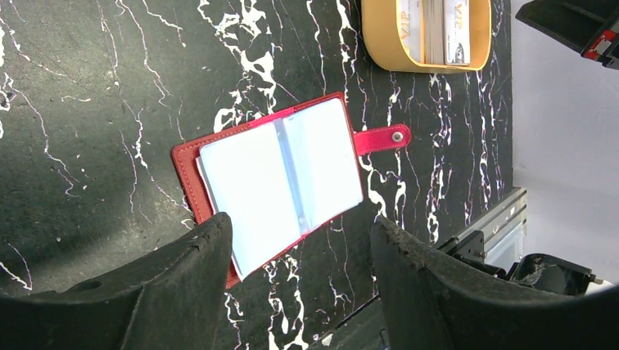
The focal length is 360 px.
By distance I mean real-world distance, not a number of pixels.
Now find how far point (38, 39) is from point (594, 49).
It's about 34.6 centimetres.

Tell me whether point (400, 257) is closer to the camera than point (250, 222). Yes or no?
yes

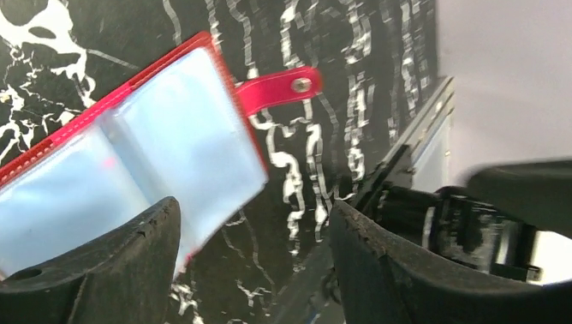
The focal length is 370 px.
Now find how far point (385, 9) is from point (295, 232).
It's about 24.9 centimetres.

Tell me whether point (17, 302) is closer to the camera than point (384, 93). Yes or no?
yes

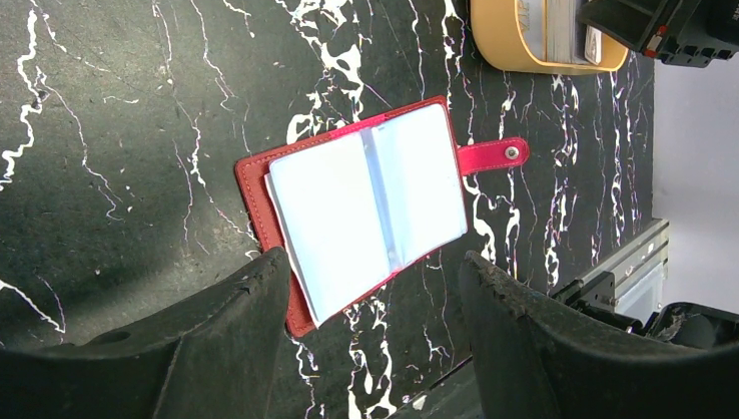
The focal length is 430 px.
Now find how far point (42, 339) is from point (319, 105).
It's about 16.7 centimetres.

Tell me whether point (649, 262) is closer to the camera than point (42, 339). Yes or no?
no

